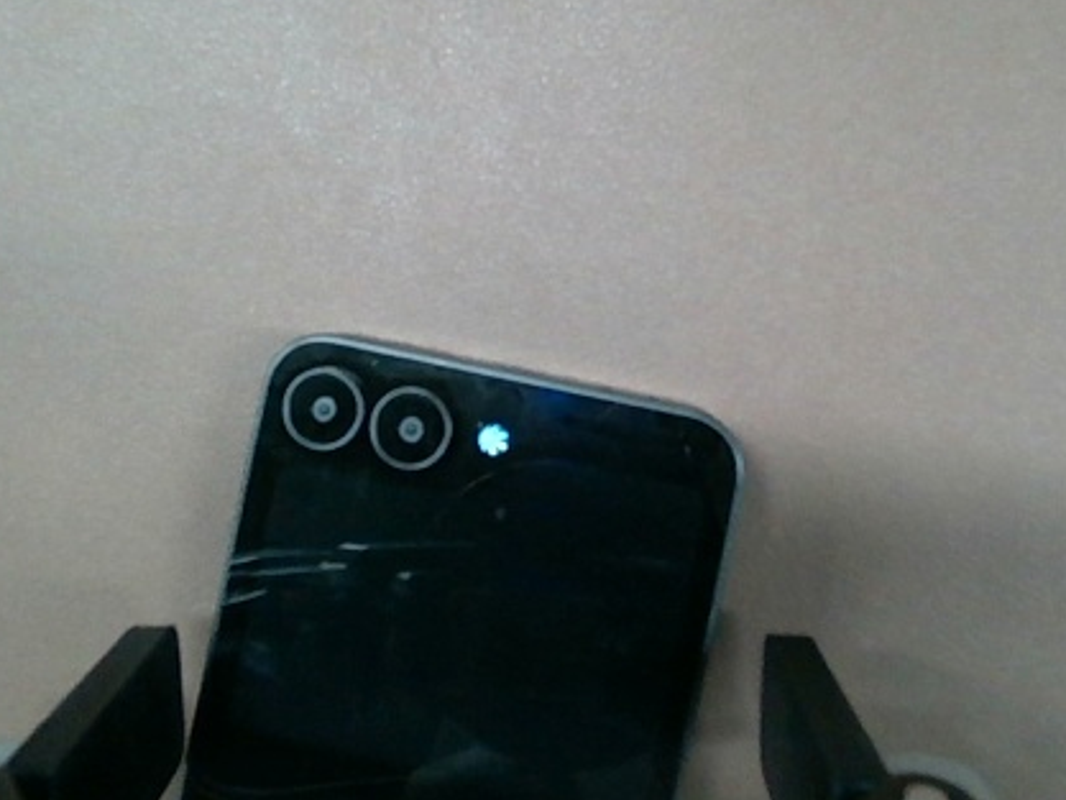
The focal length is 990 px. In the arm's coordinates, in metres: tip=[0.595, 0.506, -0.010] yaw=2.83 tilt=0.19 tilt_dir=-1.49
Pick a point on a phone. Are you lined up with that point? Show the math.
Phone: pixel (469, 614)
Spot straight below the gripper: (480, 657)
Gap right in the image: about 0.001 m
Gap up in the image: about 0.011 m
Image right, in the arm's axes = (cos(yaw), sin(yaw)) = (cos(2.83), sin(2.83)) = (-0.952, 0.307)
Image up, in the arm's axes = (-sin(yaw), cos(yaw)) = (-0.307, -0.952)
Move = gap right * image right + gap up * image up = 0.001 * (-0.952, 0.307) + 0.011 * (-0.307, -0.952) = (-0.004, -0.010) m
Goal = tip + move = (0.595, 0.506) + (-0.004, -0.010) = (0.591, 0.496) m
Length of the move = sqrt((-0.004)^2 + (-0.010)^2) = 0.011 m
Lined up (within 0.02 m)? 0.011 < 0.02, so yes
